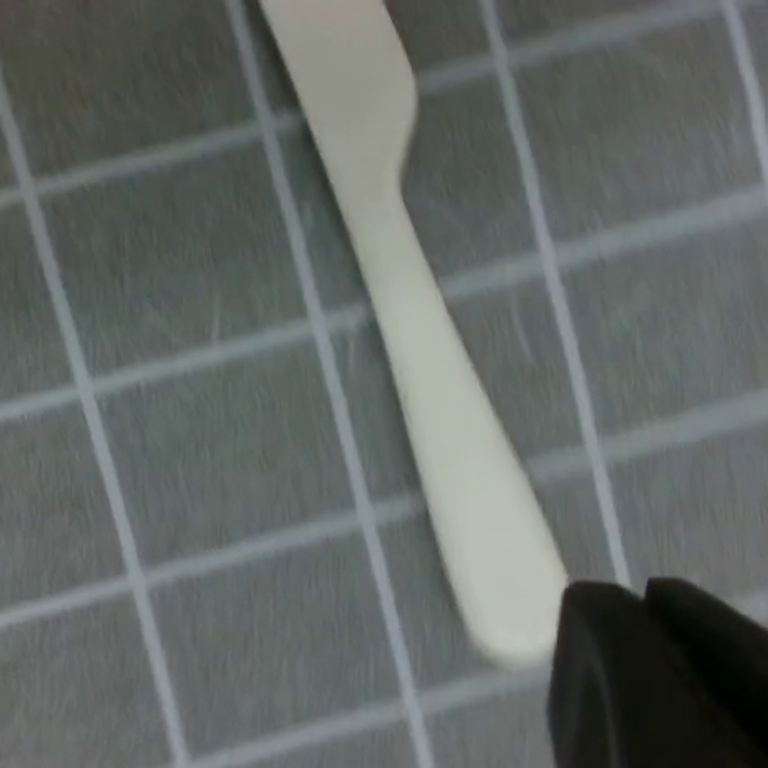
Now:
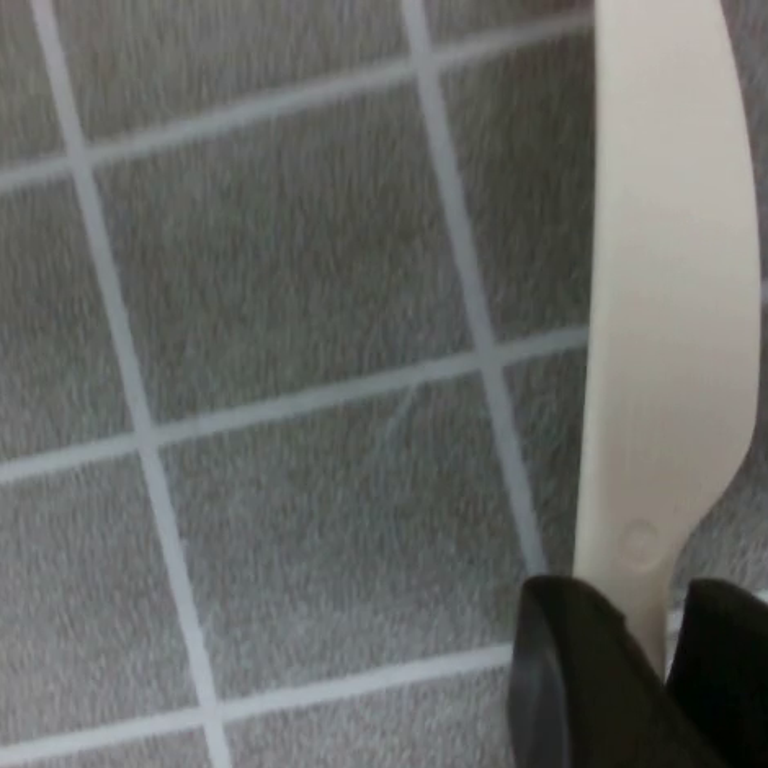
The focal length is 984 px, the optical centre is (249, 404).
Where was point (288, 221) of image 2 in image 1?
out of view
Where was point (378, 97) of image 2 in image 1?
out of view
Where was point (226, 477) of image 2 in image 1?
[41, 49]
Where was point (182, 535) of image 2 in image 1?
[9, 94]
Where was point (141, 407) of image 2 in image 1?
out of view
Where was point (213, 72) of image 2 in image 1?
out of view
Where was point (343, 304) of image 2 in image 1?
out of view
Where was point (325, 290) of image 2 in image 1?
out of view
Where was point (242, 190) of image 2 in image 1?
out of view
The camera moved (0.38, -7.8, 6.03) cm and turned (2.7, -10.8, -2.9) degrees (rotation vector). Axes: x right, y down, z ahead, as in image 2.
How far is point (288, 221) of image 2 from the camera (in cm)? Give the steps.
Same point in image 1: out of view, so can't triangulate
Depth by eye ≈ 15.5 cm
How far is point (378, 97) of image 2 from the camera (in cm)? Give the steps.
Same point in image 1: out of view, so can't triangulate
Depth by eye ≈ 15.3 cm
